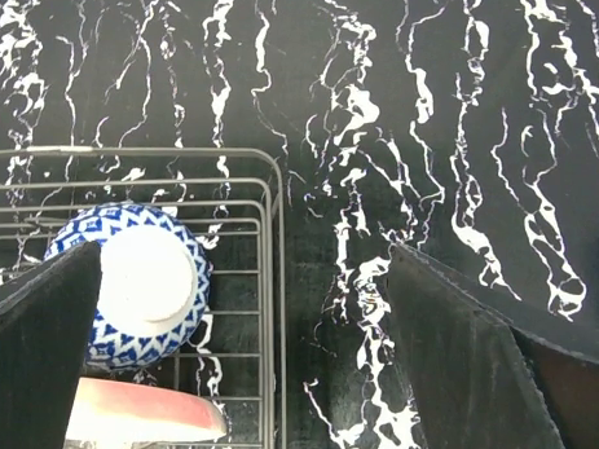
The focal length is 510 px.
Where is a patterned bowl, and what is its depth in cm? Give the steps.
Pixel: (154, 263)
Endpoints: (105, 205), (166, 355)
Apparent size = √((166 - 105)² + (355 - 205)²) = 162 px
Actual size ≈ 10.5 cm
Depth = focal length × actual size / apparent size = 510 × 10.5 / 162 = 33.1 cm
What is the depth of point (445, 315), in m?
0.105
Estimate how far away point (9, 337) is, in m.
0.095
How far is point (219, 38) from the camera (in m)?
0.478
